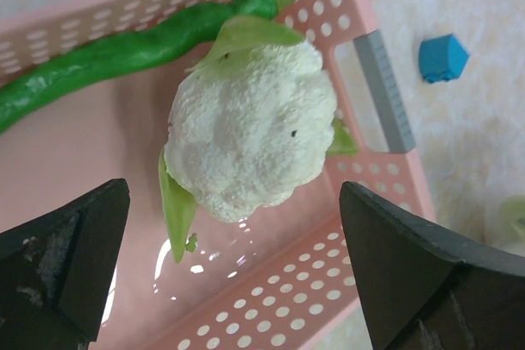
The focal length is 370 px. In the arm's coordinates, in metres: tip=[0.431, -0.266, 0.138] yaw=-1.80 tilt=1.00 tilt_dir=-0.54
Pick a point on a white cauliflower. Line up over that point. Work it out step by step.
White cauliflower: at (251, 116)
Where the gripper would land: (170, 182)
Gap right in the image ≈ 0.024 m
Gap up in the image ≈ 0.034 m
Image right, in the arm's axes = (cos(yaw), sin(yaw)) = (cos(-1.80), sin(-1.80)) = (-0.227, -0.974)
Image up, in the arm's axes = (-sin(yaw), cos(yaw)) = (0.974, -0.227)
Move = gap right × image right + gap up × image up = 0.024 × (-0.227, -0.974) + 0.034 × (0.974, -0.227) = (0.028, -0.031) m
New position = tip + move = (0.431, -0.266) + (0.028, -0.031) = (0.459, -0.297) m
Length of the move = √(0.028² + (-0.031)²) = 0.042 m
Lined up already (within 0.02 m)? 0.042 ≥ 0.02, so no
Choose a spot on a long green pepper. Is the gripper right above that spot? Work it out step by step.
Long green pepper: at (127, 53)
Where the gripper would land: (170, 182)
Gap right in the image ≈ -0.028 m
Gap up in the image ≈ 0.073 m
Image right, in the arm's axes = (cos(yaw), sin(yaw)) = (cos(-1.80), sin(-1.80)) = (-0.227, -0.974)
Image up, in the arm's axes = (-sin(yaw), cos(yaw)) = (0.974, -0.227)
Move = gap right × image right + gap up × image up = -0.028 × (-0.227, -0.974) + 0.073 × (0.974, -0.227) = (0.077, 0.011) m
New position = tip + move = (0.431, -0.266) + (0.077, 0.011) = (0.508, -0.255) m
Length of the move = √(0.077² + 0.011²) = 0.078 m
Lined up (within 0.02 m)? 0.078 ≥ 0.02, so no
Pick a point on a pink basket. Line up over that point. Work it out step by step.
Pink basket: at (253, 294)
Where the gripper would land: (170, 182)
Gap right in the image ≈ 0.064 m
Gap up in the image ≈ -0.079 m
Image right, in the arm's axes = (cos(yaw), sin(yaw)) = (cos(-1.80), sin(-1.80)) = (-0.227, -0.974)
Image up, in the arm's axes = (-sin(yaw), cos(yaw)) = (0.974, -0.227)
Move = gap right × image right + gap up × image up = 0.064 × (-0.227, -0.974) + (-0.079) × (0.974, -0.227) = (-0.091, -0.044) m
New position = tip + move = (0.431, -0.266) + (-0.091, -0.044) = (0.340, -0.310) m
Length of the move = √((-0.091)² + (-0.044)²) = 0.101 m
Lined up already (within 0.02 m)? 0.101 ≥ 0.02, so no
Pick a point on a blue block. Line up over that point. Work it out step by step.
Blue block: at (441, 53)
Where the gripper would land: (170, 182)
Gap right in the image ≈ 0.255 m
Gap up in the image ≈ 0.115 m
Image right, in the arm's axes = (cos(yaw), sin(yaw)) = (cos(-1.80), sin(-1.80)) = (-0.227, -0.974)
Image up, in the arm's axes = (-sin(yaw), cos(yaw)) = (0.974, -0.227)
Move = gap right × image right + gap up × image up = 0.255 × (-0.227, -0.974) + 0.115 × (0.974, -0.227) = (0.054, -0.274) m
New position = tip + move = (0.431, -0.266) + (0.054, -0.274) = (0.485, -0.540) m
Length of the move = √(0.054² + (-0.274)²) = 0.279 m
Lined up already (within 0.02 m)? 0.279 ≥ 0.02, so no
